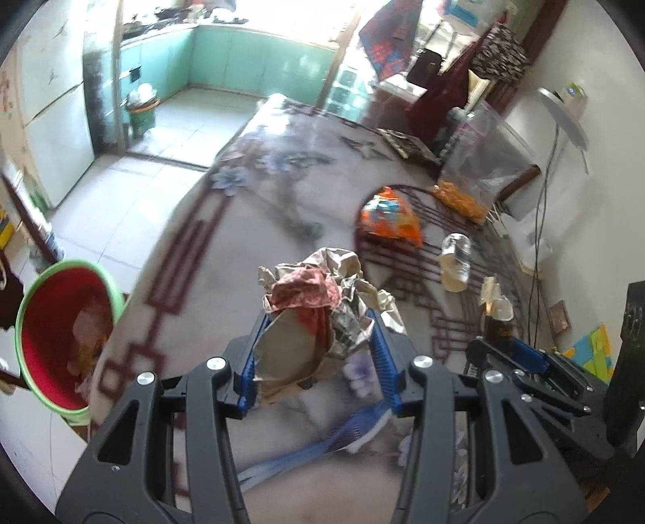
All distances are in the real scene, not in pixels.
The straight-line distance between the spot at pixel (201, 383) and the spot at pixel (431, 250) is 41 cm.
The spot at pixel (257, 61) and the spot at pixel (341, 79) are 163 cm apart.
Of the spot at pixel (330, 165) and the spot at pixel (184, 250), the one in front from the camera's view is the spot at pixel (184, 250).
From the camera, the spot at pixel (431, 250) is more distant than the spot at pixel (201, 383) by 34 cm.
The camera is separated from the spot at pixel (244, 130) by 42 cm.
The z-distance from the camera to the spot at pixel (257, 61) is 186 cm.
